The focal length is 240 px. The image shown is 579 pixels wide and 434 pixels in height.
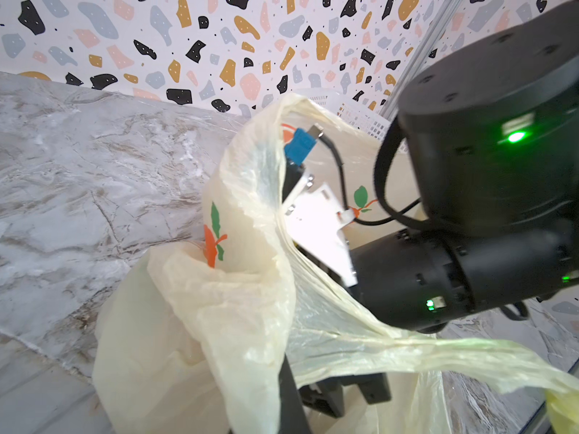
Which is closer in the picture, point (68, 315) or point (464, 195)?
point (464, 195)

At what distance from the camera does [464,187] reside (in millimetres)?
104

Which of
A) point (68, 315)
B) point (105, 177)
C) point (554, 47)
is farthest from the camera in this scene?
point (105, 177)

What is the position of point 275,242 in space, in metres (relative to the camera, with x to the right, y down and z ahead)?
(-0.007, 0.011, 0.104)

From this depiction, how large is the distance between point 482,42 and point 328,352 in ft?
0.473

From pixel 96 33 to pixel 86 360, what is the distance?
0.534m

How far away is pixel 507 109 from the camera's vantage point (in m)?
0.083

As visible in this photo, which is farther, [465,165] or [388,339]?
[388,339]

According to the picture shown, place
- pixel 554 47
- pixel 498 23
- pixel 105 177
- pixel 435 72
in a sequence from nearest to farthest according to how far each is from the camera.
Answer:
pixel 554 47 → pixel 435 72 → pixel 105 177 → pixel 498 23

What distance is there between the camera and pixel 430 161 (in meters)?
0.106

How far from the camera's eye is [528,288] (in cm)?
12.7

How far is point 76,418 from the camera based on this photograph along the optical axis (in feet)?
0.536

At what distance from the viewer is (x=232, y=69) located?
0.593 m

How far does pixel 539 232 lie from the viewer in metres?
0.123

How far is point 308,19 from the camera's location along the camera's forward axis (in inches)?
23.54

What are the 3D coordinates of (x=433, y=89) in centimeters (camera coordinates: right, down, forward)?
(5.8, -4.8, 10.6)

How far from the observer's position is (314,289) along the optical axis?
0.375 ft

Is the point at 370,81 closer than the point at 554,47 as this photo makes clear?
No

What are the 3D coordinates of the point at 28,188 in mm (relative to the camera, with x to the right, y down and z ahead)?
(-310, -32, 272)

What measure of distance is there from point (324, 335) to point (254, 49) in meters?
0.639

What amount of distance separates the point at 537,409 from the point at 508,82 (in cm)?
47.0

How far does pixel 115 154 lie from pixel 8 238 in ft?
0.581

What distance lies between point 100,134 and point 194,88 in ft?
0.876
